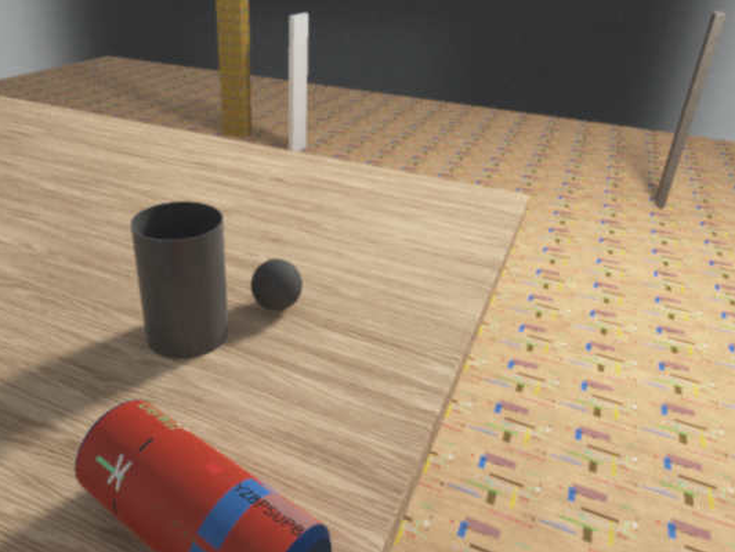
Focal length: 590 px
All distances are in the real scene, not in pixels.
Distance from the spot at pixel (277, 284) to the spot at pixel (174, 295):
9cm
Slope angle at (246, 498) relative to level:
9 degrees
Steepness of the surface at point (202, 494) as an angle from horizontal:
15 degrees
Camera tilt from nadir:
59 degrees
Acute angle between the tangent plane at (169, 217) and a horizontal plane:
90 degrees
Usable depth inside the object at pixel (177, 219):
10cm
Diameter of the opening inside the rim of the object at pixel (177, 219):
6cm
